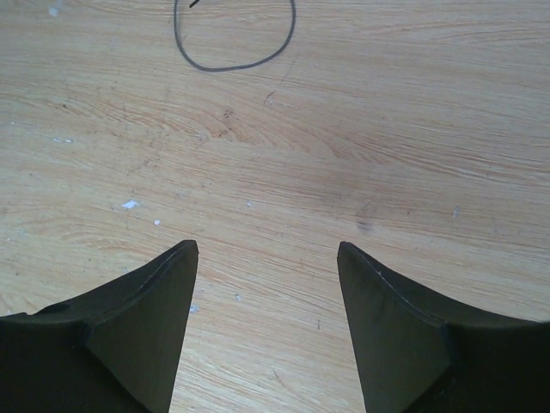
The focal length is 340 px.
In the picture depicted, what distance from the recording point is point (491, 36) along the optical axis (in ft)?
0.924

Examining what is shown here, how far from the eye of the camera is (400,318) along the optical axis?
73 millimetres

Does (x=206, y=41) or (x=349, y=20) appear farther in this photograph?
(x=206, y=41)

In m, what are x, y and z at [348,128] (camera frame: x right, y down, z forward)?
(0.074, -0.068, 0.296)

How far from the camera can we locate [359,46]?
0.306 meters

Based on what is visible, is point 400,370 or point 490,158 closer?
point 400,370

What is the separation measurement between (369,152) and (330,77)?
0.080 m

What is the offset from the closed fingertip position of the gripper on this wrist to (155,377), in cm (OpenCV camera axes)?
(-2.7, 3.4, -5.0)

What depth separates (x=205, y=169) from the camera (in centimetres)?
31.9

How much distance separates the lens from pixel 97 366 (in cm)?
6.8

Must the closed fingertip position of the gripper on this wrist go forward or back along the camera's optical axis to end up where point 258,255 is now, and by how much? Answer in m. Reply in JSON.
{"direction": "forward", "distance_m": 0.146}

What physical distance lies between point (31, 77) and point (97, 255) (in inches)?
8.87

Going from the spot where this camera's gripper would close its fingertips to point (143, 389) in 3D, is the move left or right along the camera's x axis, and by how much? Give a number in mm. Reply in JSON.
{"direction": "left", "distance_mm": 27}

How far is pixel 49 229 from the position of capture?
1.130 ft

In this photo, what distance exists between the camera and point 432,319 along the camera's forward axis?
0.205 ft

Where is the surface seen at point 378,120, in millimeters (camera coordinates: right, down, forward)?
(99, -74, 292)

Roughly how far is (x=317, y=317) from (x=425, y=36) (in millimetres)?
265

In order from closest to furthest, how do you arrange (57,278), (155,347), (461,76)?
(155,347) < (461,76) < (57,278)

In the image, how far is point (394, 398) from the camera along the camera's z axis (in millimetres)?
77

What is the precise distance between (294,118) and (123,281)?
245 mm

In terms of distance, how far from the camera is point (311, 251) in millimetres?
285

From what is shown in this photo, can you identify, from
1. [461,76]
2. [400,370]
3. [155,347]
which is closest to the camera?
[400,370]

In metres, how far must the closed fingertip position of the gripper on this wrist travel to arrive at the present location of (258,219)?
0.151

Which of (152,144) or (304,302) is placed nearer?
(304,302)

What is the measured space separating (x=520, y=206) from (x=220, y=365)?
278 millimetres

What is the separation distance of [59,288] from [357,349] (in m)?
0.322

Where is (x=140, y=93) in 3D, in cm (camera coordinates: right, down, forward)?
(-12.9, -11.5, 34.9)
